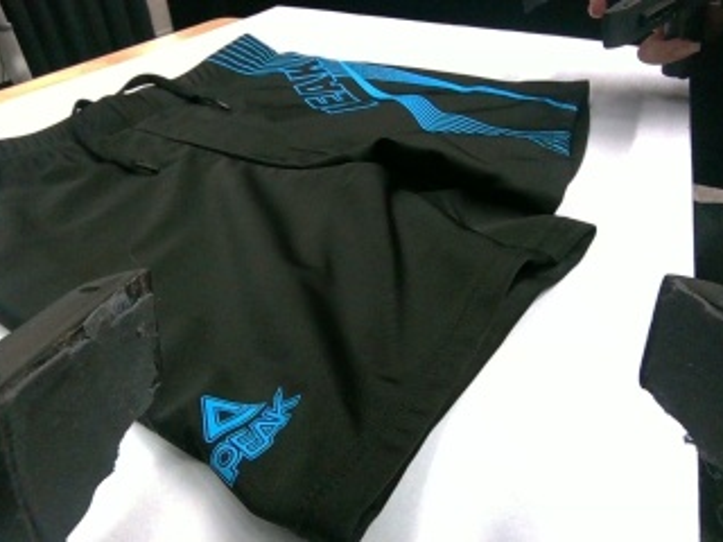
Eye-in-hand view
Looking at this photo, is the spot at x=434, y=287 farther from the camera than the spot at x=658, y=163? Nope
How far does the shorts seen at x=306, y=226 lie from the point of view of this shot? 23.5 centimeters
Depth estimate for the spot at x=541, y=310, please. 21.2 centimeters
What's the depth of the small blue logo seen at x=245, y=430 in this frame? 14.7 centimeters
